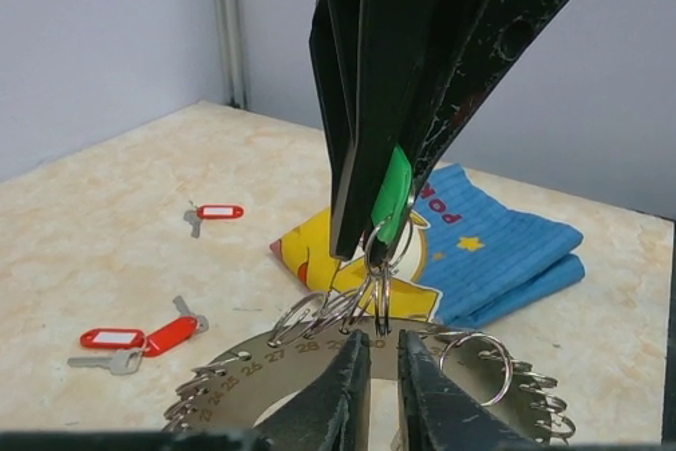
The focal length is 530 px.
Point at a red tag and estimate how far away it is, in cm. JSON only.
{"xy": [105, 336], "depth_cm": 40.3}
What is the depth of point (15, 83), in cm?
57.3
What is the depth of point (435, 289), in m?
0.437
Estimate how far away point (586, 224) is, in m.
0.595
